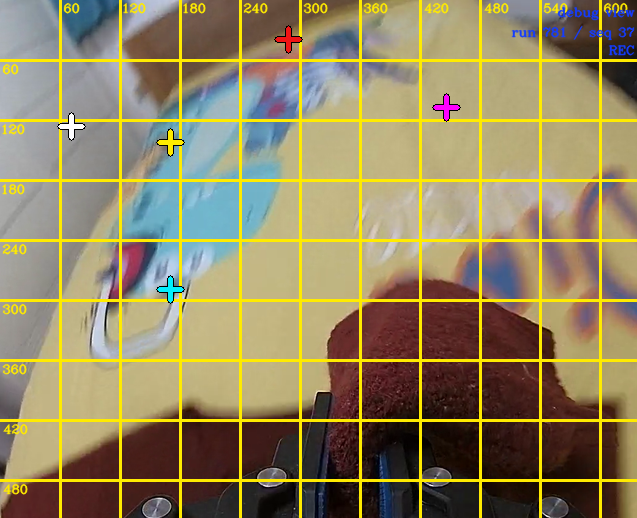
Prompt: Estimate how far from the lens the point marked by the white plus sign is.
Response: approx. 1.407 metres

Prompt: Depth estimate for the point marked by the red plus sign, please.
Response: approx. 1.331 metres

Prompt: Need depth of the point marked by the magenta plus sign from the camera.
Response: approx. 0.671 metres

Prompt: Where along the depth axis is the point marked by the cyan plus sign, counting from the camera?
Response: approx. 0.601 metres

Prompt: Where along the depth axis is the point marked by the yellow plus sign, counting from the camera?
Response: approx. 1.198 metres

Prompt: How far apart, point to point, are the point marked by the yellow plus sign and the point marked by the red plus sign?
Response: approx. 0.614 metres

